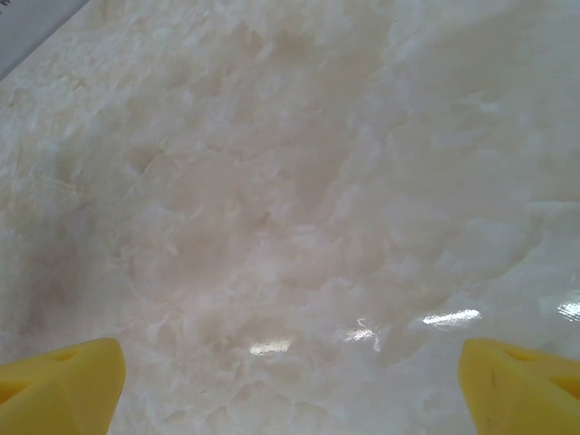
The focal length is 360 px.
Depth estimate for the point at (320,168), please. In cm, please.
22.4cm
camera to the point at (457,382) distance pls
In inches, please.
6.6in
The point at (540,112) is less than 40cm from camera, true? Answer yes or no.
yes
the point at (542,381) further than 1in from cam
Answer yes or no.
yes
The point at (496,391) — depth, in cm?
7.8cm
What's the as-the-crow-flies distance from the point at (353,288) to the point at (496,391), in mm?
122mm
